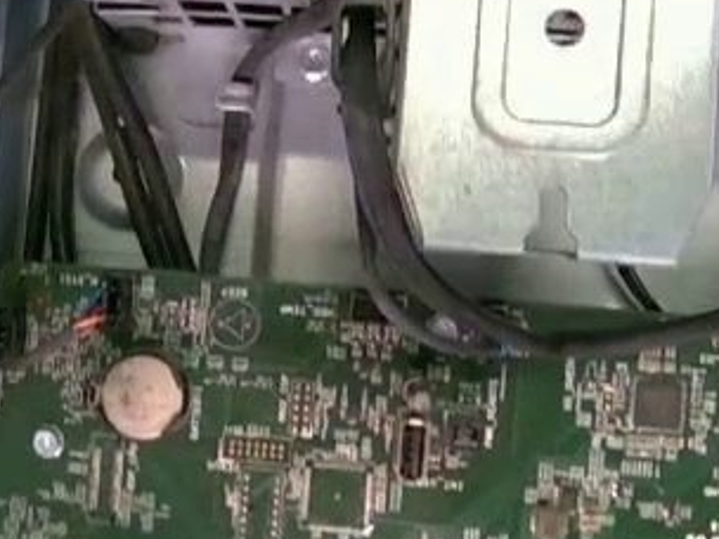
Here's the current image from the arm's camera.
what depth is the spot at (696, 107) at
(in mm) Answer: 147 millimeters
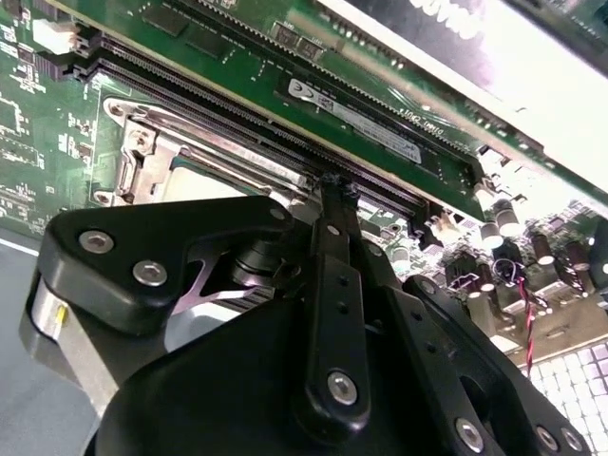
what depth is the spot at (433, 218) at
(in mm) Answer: 146 millimeters
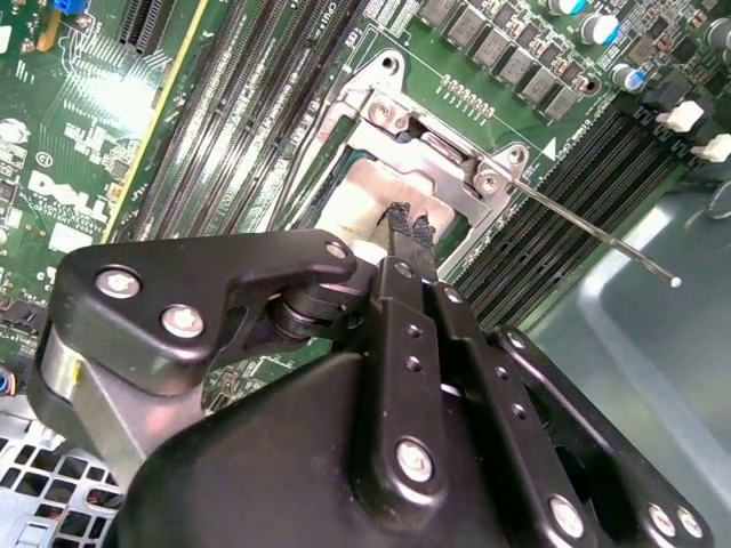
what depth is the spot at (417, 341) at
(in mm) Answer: 90 millimeters
